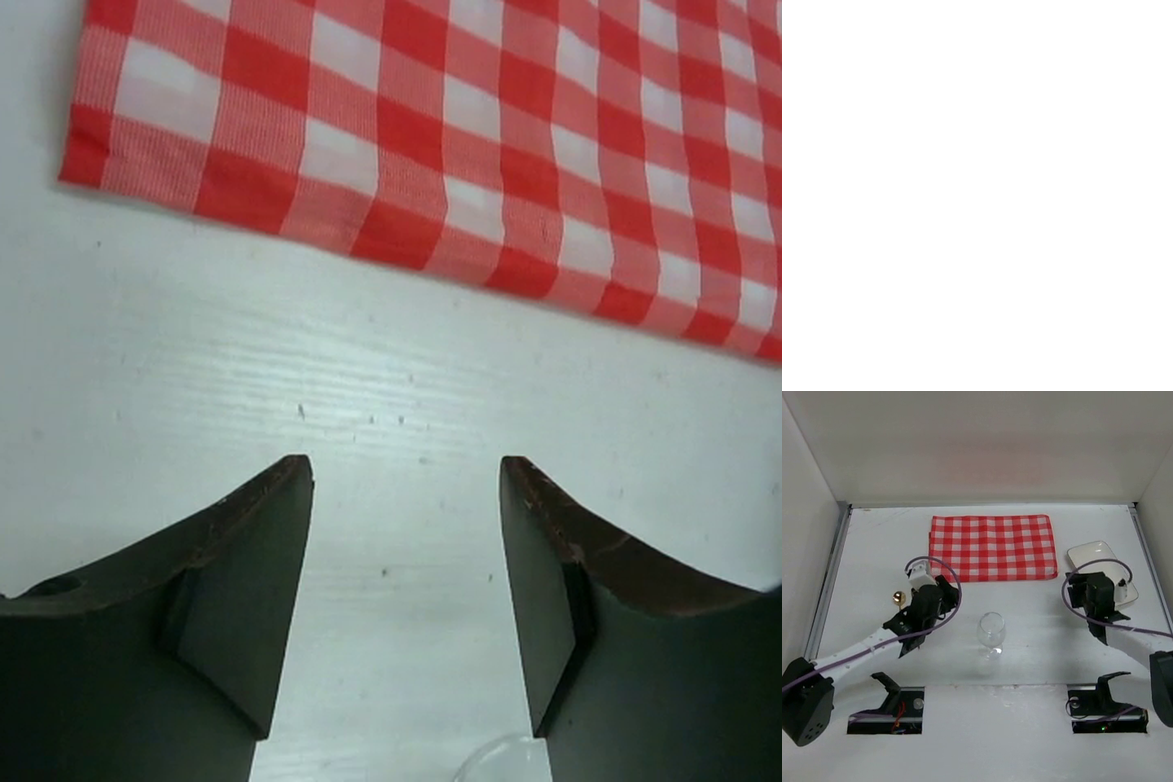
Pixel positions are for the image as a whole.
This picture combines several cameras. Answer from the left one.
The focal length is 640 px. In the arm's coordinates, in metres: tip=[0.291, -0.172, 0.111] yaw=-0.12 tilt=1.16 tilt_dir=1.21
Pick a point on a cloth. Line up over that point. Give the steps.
Cloth: pixel (484, 147)
Where the gripper would land: (285, 495)
Gap right in the image ≈ 0.081 m
Gap up in the image ≈ 0.162 m
Image right, in the arm's axes = (cos(yaw), sin(yaw)) = (cos(-0.12), sin(-0.12)) = (0.993, -0.120)
Image up, in the arm's axes = (-sin(yaw), cos(yaw)) = (0.120, 0.993)
Move = gap right × image right + gap up × image up = 0.081 × (0.993, -0.120) + 0.162 × (0.120, 0.993) = (0.100, 0.151) m
Target = tip + move = (0.291, -0.172) + (0.100, 0.151) = (0.391, -0.021) m
Distance to move = √(0.100² + 0.151²) = 0.181 m
Lined up already (within 0.02 m)? 0.181 ≥ 0.02, so no
